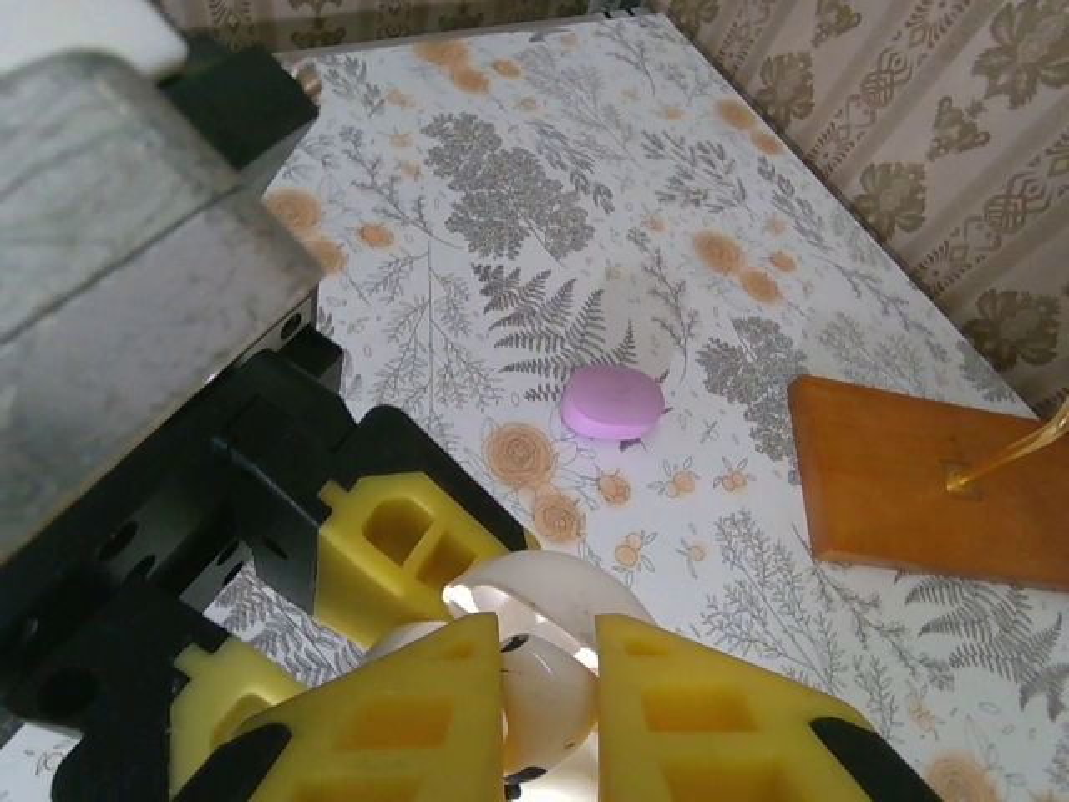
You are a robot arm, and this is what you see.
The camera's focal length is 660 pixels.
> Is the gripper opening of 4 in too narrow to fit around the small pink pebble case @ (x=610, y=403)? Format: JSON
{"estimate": false}
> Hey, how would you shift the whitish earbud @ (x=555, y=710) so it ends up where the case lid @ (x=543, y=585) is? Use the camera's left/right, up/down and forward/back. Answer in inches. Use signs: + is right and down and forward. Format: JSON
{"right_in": -0.1, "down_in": -0.6, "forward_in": 0.3}
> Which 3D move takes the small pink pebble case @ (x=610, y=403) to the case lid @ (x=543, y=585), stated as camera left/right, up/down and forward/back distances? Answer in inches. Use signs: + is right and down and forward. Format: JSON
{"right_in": -1.6, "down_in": 1.0, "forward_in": -10.7}
